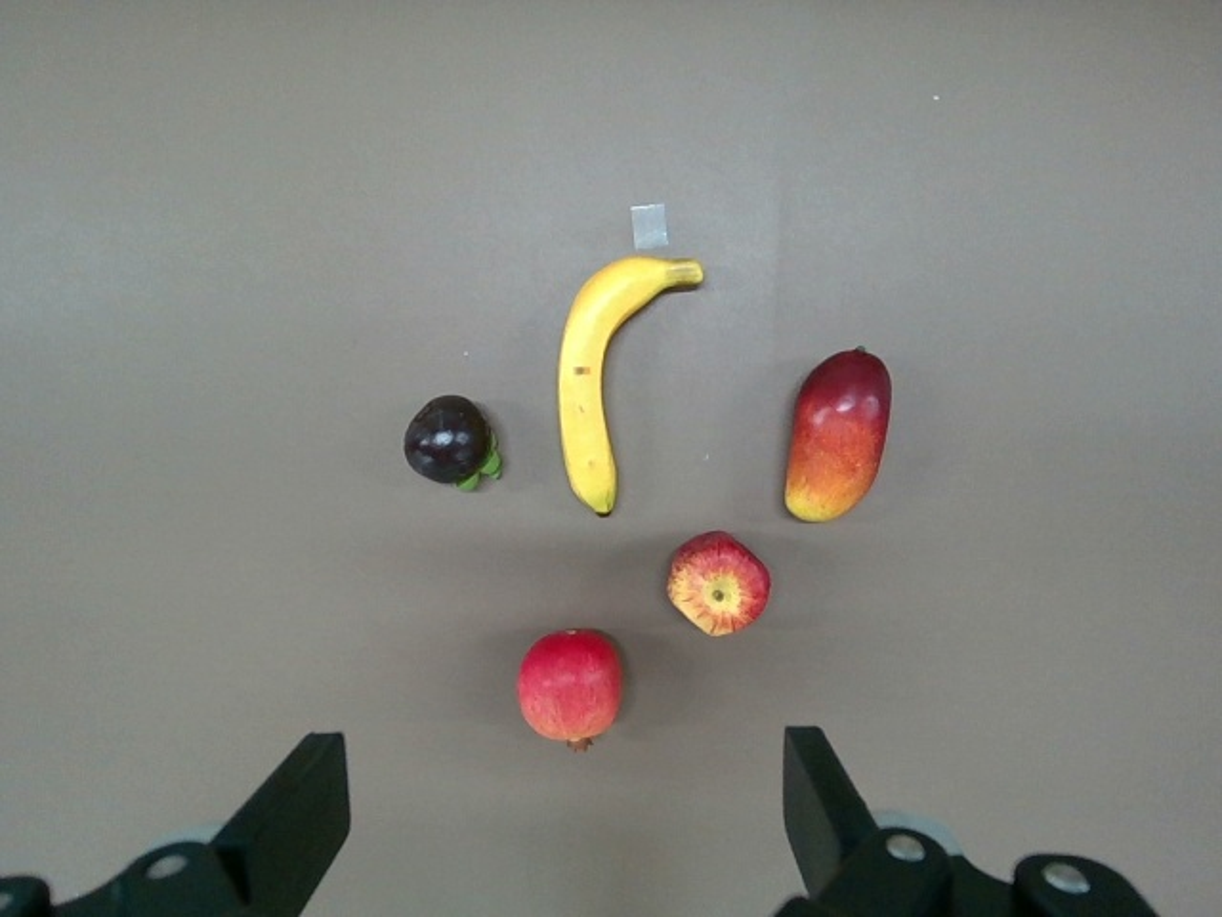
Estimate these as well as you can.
> so where's the banana relative to the camera? x, y, z please, in millimetres, axes x right, y down, z forward.
(10, -127, 507)
> how far is the apple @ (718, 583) from the camera along each axis (x right, y down, z forward)? give three numbers in millimetres.
(69, 79, 501)
